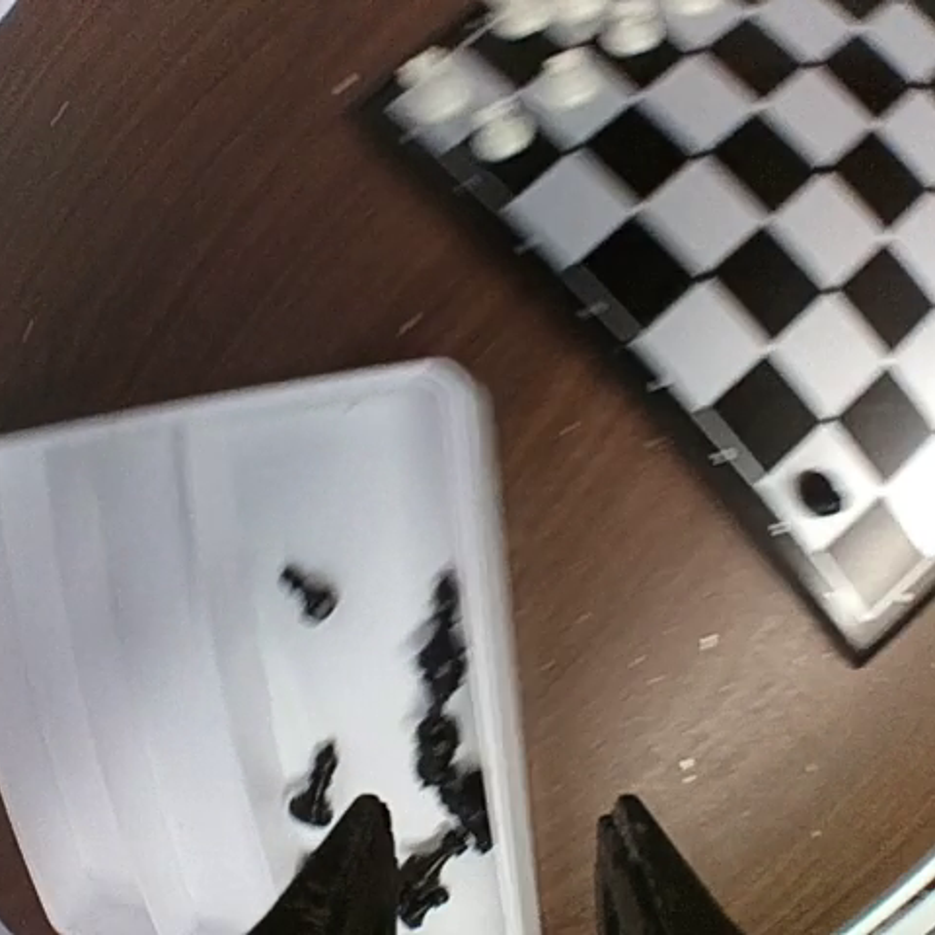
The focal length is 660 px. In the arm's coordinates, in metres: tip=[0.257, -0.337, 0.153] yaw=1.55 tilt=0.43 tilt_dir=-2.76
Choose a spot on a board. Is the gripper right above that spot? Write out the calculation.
Board: pixel (811, 213)
Where the gripper would land: (565, 619)
Offset right in the picture ≈ 0.088 m
Offset up in the picture ≈ 0.145 m
Picture right, in the arm's axes = (cos(yaw), sin(yaw)) = (cos(1.55), sin(1.55)) = (0.021, 1.000)
Picture up, in the arm's axes = (-sin(yaw), cos(yaw)) = (-1.000, 0.021)
Move = offset right · picture right + offset up · picture up = 0.088 · (0.021, 1.000) + 0.145 · (-1.000, 0.021) = (-0.143, 0.091) m
Target = tip + move = (0.257, -0.337) + (-0.143, 0.091) = (0.114, -0.246) m
Length of the move = √((-0.143)² + 0.091²) = 0.169 m
Lined up (within 0.02 m)? 0.169 ≥ 0.02, so no
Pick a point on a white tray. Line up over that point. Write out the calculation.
White tray: pixel (156, 696)
Where the gripper would land: (565, 619)
Offset right in the picture ≈ -0.183 m
Offset up in the picture ≈ -0.050 m
Picture right, in the arm's axes = (cos(yaw), sin(yaw)) = (cos(1.55), sin(1.55)) = (0.021, 1.000)
Picture up, in the arm's axes = (-sin(yaw), cos(yaw)) = (-1.000, 0.021)
Move = offset right · picture right + offset up · picture up = -0.183 · (0.021, 1.000) + (-0.050) · (-1.000, 0.021) = (0.046, -0.184) m
Target = tip + move = (0.257, -0.337) + (0.046, -0.184) = (0.303, -0.521) m
Length of the move = √(0.046² + (-0.184)²) = 0.190 m
Lined up already (within 0.02 m)? 0.190 ≥ 0.02, so no
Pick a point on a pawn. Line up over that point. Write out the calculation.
Pawn: pixel (634, 30)
Where the gripper would land: (565, 619)
Offset right in the picture ≈ 0.030 m
Offset up in the picture ≈ 0.216 m
Picture right, in the arm's axes = (cos(yaw), sin(yaw)) = (cos(1.55), sin(1.55)) = (0.021, 1.000)
Picture up, in the arm's axes = (-sin(yaw), cos(yaw)) = (-1.000, 0.021)
Move = offset right · picture right + offset up · picture up = 0.030 · (0.021, 1.000) + 0.216 · (-1.000, 0.021) = (-0.215, 0.035) m
Target = tip + move = (0.257, -0.337) + (-0.215, 0.035) = (0.042, -0.302) m
Length of the move = √((-0.215)² + 0.035²) = 0.218 m
Lined up already (within 0.02 m)? 0.218 ≥ 0.02, so no
